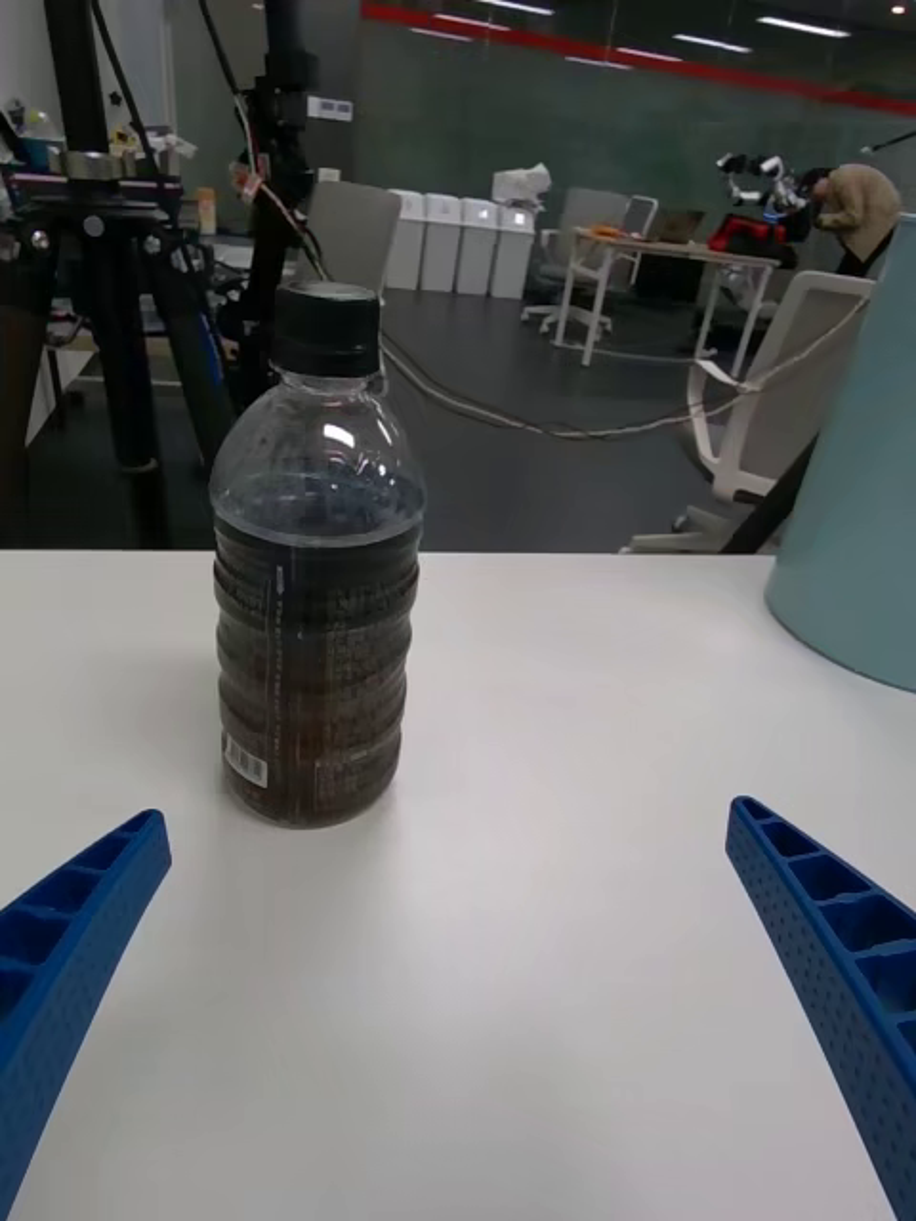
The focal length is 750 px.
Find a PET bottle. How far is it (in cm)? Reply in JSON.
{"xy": [315, 594], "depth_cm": 22.5}
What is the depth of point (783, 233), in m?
4.430
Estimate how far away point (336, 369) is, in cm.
21.0
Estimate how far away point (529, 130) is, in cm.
607.6
